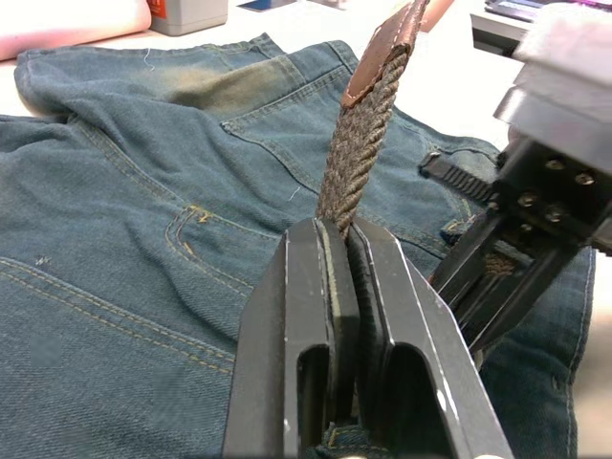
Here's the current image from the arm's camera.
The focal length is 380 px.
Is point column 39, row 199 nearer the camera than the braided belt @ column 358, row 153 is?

No

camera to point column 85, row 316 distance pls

0.176 m

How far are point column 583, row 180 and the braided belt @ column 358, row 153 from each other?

0.088 m

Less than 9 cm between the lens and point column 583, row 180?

No

